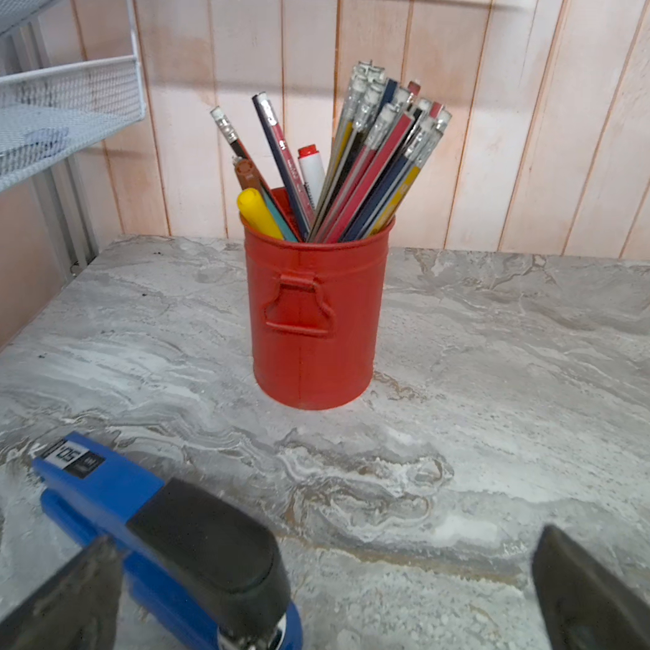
how far forward must the claw go to be level with the red pencil cup at [314, 287]
Tell me briefly.
Roughly 14.4 centimetres.

what's the side-to-side gap from the fingers to the red pencil cup at [314, 287]
Tell me briefly.
0.7 centimetres to the left to line up with the red pencil cup at [314, 287].

